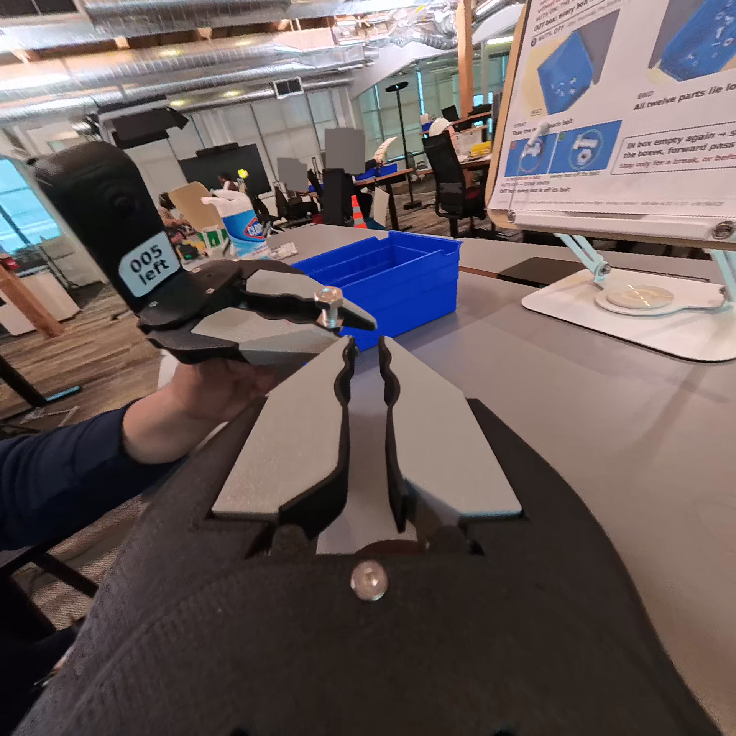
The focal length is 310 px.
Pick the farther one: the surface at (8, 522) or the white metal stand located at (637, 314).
white metal stand located at (637, 314)
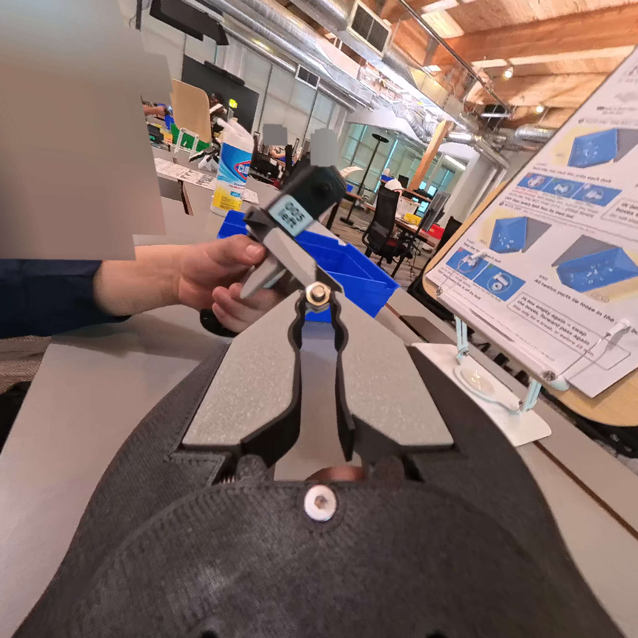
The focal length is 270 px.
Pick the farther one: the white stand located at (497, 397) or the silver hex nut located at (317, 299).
white stand
